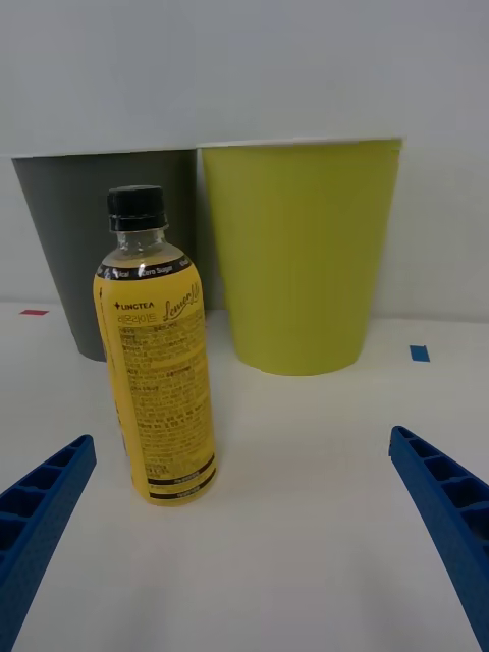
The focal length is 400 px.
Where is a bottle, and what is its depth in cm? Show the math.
Pixel: (150, 309)
Endpoints: (106, 350), (204, 339)
Size in the image = √((204 - 106)² + (350 - 339)²) = 99 px
True size ≈ 5.7 cm
Depth = focal length · true size / size in the image = 400 · 5.7 / 99 = 23.0 cm
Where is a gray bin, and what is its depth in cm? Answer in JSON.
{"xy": [68, 207], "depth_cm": 38.2}
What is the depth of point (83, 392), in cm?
41.3
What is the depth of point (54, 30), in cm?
49.5
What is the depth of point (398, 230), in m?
0.509
